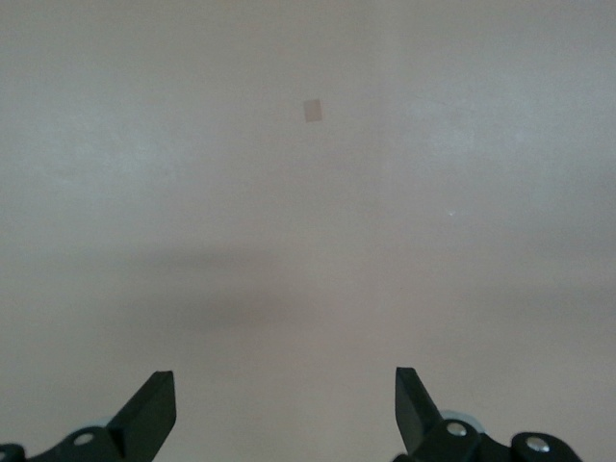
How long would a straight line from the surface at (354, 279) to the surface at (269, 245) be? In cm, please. Close to 13.5 centimetres.
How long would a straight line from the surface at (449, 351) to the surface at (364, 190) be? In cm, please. Close to 27.5 centimetres.
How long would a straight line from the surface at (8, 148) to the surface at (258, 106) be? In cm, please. Close to 39.1 centimetres.
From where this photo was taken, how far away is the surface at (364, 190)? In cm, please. Estimated at 53.5 centimetres.
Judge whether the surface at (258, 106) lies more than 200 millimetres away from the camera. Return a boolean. True
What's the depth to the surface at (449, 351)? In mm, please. I'd say 560 millimetres.
